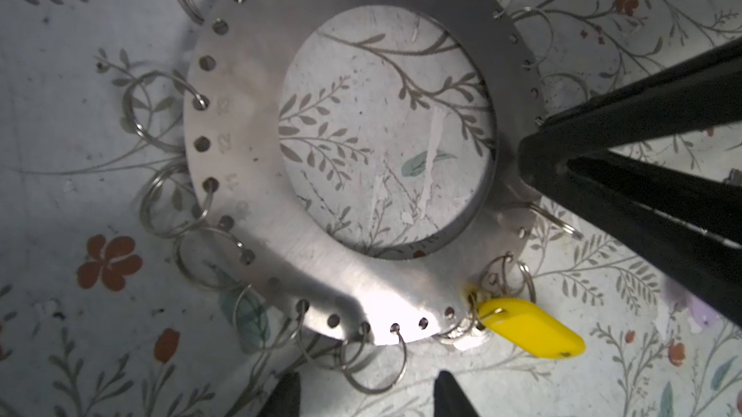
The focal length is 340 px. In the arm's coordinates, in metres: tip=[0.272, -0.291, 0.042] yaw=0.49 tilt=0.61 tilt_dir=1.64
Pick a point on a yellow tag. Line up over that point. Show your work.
Yellow tag: pixel (531, 327)
Spot straight below the gripper: (338, 357)
Offset right in the picture ≈ 0.069 m
Offset up in the picture ≈ 0.008 m
Picture right, in the arm's axes = (cos(yaw), sin(yaw)) = (cos(0.49), sin(0.49)) = (0.882, 0.471)
Picture up, in the arm's axes = (-sin(yaw), cos(yaw)) = (-0.471, 0.882)
Move = offset right * picture right + offset up * picture up = 0.069 * (0.882, 0.471) + 0.008 * (-0.471, 0.882) = (0.057, 0.040) m
Target = tip + move = (0.272, -0.291) + (0.057, 0.040) = (0.329, -0.251) m
Length of the move = sqrt(0.057^2 + 0.040^2) = 0.070 m
Lined up before the move (within 0.02 m)? 0.070 >= 0.02, so no
